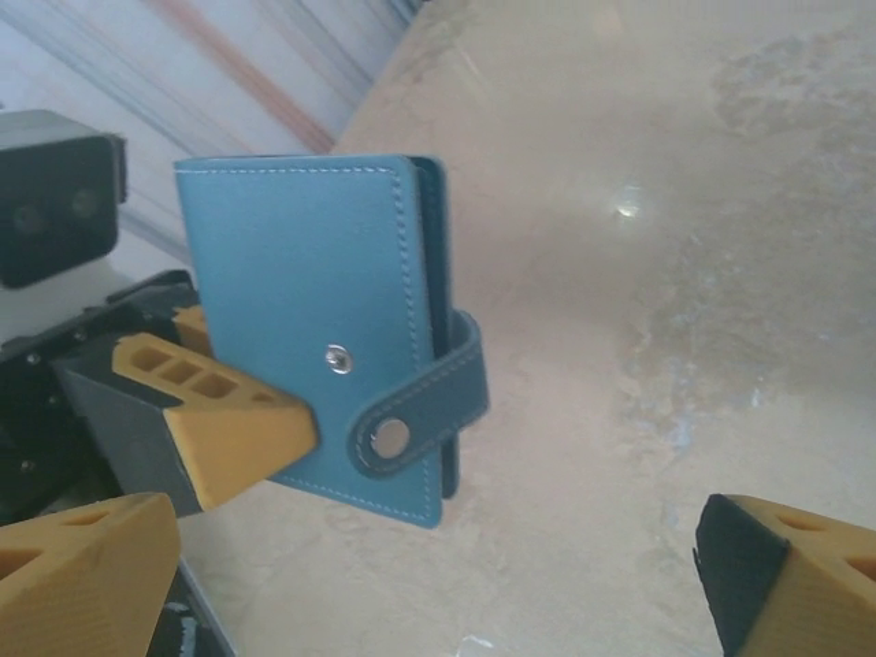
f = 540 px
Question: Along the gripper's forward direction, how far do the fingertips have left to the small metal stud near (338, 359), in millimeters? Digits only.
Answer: 56

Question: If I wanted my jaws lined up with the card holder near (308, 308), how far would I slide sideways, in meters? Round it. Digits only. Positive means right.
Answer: -0.03

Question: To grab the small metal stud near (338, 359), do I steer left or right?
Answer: left

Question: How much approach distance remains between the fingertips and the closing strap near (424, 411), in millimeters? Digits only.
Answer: 37

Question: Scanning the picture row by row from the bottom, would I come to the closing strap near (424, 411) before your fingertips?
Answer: no

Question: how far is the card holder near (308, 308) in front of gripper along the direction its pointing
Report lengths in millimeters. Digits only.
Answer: 59

